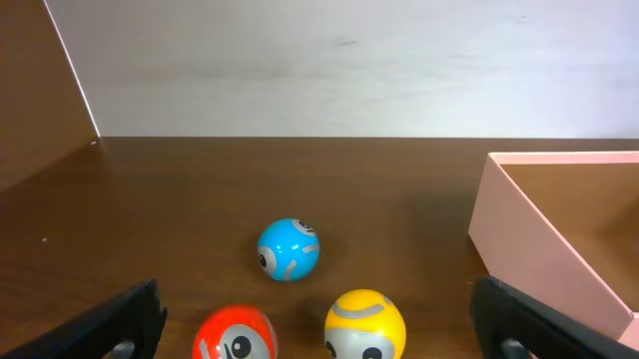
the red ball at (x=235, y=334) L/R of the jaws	left
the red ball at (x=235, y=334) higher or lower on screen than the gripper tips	lower
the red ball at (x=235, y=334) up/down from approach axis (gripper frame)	0.109 m down
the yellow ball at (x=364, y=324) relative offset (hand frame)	0.030 m right, 0.109 m down, 0.081 m forward
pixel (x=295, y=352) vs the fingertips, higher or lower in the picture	lower
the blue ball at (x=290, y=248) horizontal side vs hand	left
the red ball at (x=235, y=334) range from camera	0.208 m
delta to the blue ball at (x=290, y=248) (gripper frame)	0.027 m left, 0.112 m down, 0.165 m forward
